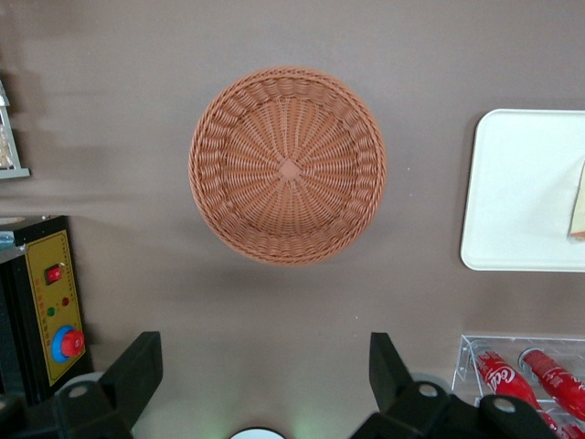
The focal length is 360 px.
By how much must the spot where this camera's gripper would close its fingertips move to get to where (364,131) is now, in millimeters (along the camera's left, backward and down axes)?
(-115, -364, -191)

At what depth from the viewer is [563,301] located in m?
0.631

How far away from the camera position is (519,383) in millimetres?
533

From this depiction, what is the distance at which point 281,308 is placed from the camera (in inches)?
25.08

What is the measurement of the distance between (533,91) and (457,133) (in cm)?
12.9

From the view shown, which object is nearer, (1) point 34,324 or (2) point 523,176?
(1) point 34,324

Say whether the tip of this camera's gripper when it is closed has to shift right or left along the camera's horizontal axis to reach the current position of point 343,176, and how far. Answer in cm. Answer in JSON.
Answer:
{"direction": "right", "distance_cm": 9.0}

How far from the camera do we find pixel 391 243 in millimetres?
609

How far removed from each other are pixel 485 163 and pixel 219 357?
57.6cm

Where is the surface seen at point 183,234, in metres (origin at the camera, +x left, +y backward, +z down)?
(0.192, -0.608, 0.018)

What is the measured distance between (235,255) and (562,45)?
610 millimetres

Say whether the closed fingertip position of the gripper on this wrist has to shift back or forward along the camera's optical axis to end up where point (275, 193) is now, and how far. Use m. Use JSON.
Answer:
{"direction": "forward", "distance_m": 0.417}

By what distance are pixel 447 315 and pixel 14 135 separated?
0.796m

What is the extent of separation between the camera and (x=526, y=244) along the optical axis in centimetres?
60.6

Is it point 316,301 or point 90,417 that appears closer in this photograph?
point 90,417

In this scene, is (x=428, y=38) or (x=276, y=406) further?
(x=276, y=406)

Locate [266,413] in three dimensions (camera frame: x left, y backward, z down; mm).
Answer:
(56, -686, 369)

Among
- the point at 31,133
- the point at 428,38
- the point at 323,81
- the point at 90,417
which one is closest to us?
the point at 90,417

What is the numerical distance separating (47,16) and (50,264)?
37.8cm

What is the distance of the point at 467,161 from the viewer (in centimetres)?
57.7

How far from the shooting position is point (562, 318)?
2.093 feet

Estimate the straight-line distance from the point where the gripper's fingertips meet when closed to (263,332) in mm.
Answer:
508

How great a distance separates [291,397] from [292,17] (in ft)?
2.164

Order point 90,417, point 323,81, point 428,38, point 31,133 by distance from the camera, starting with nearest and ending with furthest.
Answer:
point 90,417
point 323,81
point 428,38
point 31,133

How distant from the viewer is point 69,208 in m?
0.599

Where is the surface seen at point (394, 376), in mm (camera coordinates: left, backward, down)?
(-32, -114, 49)

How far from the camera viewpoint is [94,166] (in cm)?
58.3
